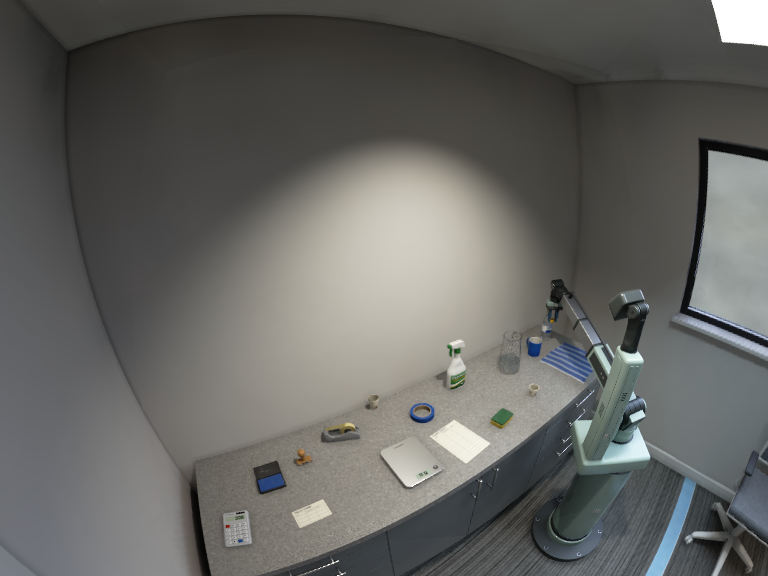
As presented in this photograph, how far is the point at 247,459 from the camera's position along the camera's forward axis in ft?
3.761

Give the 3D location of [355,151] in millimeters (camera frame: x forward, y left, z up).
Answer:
(1114, 106, 506)

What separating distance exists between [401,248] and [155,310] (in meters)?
0.988

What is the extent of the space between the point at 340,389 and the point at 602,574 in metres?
1.891

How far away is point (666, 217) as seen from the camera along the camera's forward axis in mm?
1401

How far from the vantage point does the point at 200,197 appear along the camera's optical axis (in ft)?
2.945

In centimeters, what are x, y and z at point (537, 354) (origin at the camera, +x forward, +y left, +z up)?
(169.0, -89.0, -38.5)

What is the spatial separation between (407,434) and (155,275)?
1.159 metres

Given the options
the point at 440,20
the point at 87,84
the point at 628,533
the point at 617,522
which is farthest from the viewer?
the point at 617,522

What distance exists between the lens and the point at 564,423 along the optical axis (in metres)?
1.485

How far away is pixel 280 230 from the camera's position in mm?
1067

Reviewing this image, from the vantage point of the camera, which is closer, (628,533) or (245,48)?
(245,48)

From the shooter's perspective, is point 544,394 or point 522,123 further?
point 522,123

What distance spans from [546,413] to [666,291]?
1222 millimetres

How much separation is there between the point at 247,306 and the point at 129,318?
0.448 metres

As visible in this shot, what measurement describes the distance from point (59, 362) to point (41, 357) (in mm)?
84

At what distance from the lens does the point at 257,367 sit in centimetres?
115.9

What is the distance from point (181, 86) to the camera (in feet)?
2.447

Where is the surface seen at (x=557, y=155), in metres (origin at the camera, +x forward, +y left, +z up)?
(1.710, -1.099, 0.839)

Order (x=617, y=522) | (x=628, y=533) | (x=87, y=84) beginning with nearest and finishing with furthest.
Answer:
(x=87, y=84)
(x=628, y=533)
(x=617, y=522)

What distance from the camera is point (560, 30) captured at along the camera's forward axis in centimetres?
90.9

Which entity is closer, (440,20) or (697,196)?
(440,20)

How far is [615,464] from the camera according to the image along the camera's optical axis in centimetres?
95.5
